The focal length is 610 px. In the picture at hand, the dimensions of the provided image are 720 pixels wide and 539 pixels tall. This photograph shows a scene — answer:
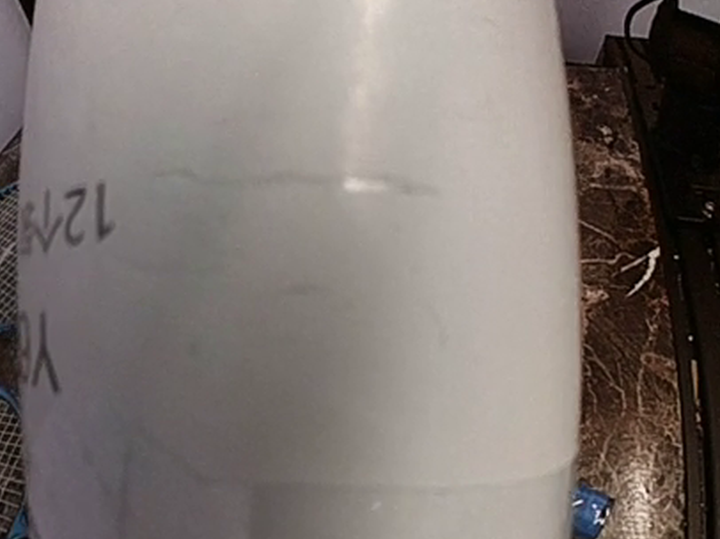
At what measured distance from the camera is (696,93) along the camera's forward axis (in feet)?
1.351

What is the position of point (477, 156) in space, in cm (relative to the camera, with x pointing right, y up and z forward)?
(0.8, 0.8, 4.2)

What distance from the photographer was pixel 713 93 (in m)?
0.401

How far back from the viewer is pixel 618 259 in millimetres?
419

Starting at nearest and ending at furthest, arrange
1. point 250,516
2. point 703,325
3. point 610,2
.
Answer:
point 250,516, point 703,325, point 610,2

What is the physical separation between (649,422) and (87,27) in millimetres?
365

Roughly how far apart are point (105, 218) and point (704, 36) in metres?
0.466

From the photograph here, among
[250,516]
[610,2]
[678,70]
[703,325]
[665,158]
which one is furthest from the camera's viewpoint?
[610,2]

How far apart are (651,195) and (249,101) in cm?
49.3

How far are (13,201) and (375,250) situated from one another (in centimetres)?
65.4

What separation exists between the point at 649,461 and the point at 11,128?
807 millimetres

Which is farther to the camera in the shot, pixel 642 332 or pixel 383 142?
pixel 642 332

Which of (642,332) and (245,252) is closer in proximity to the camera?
(245,252)

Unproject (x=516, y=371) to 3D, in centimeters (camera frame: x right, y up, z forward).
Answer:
(1.2, -0.7, 4.4)

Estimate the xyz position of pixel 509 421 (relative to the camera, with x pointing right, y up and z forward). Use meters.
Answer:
(0.011, -0.011, 0.043)

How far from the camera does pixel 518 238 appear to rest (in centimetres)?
4.5

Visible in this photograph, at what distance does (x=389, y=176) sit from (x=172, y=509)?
0.027 m

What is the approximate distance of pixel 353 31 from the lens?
0.133ft

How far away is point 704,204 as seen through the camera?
0.428 m

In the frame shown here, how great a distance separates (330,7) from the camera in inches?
1.60

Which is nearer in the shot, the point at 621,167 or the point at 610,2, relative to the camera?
the point at 621,167

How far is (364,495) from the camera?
0.038m

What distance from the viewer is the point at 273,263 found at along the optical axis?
0.126ft
